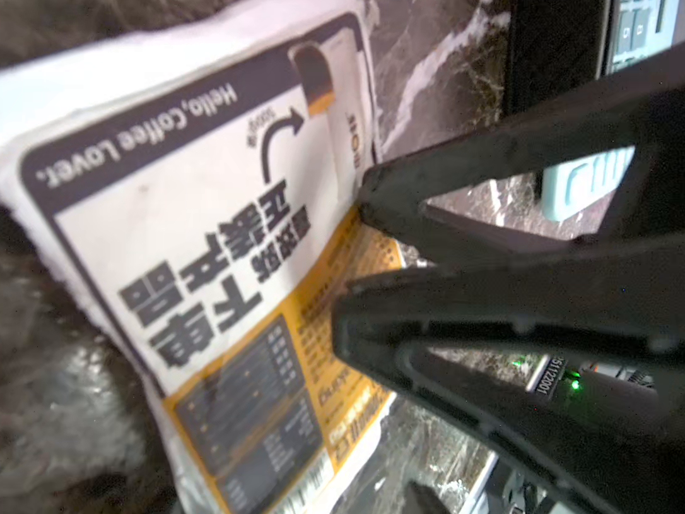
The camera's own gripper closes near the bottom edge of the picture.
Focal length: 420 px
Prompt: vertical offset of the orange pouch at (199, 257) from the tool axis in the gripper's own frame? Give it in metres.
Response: Up: 0.052 m

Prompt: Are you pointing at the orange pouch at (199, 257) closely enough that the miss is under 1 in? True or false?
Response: False

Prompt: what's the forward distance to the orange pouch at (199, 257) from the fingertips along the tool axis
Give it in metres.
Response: Roughly 0.013 m

